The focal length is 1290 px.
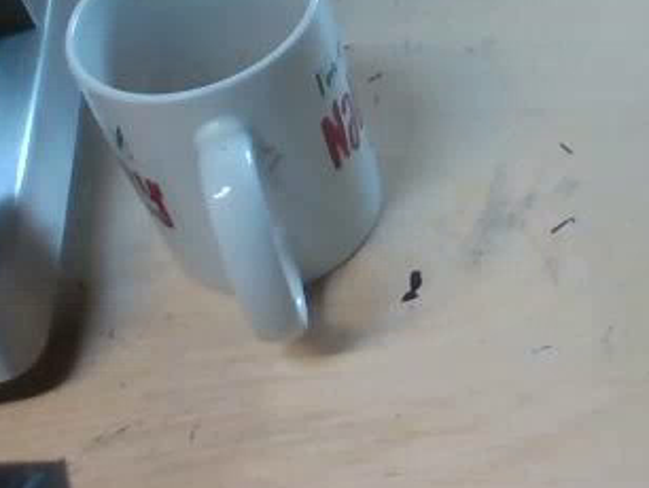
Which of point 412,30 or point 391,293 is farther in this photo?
point 412,30

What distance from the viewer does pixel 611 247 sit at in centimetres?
42.6

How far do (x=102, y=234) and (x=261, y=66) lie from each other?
5.22 inches

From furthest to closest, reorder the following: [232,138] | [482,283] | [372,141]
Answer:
[372,141], [482,283], [232,138]

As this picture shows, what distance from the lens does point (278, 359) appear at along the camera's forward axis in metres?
0.429

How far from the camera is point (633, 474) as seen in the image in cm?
36.9

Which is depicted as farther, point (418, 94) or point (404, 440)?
point (418, 94)

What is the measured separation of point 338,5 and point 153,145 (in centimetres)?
17.4

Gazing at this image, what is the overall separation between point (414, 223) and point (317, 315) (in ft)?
0.161

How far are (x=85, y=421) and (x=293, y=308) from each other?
87 mm

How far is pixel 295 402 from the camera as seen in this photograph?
1.365ft

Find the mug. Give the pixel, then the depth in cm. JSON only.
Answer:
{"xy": [219, 124], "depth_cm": 38.4}

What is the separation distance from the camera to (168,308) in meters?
0.456

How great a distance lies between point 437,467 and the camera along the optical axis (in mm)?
387

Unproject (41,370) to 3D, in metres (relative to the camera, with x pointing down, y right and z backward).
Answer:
(0.043, -0.095, -0.450)

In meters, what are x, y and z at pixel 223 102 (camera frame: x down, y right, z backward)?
(-0.041, -0.029, -0.381)

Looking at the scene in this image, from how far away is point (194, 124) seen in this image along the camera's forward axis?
1.265 feet

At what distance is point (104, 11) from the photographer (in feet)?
1.401
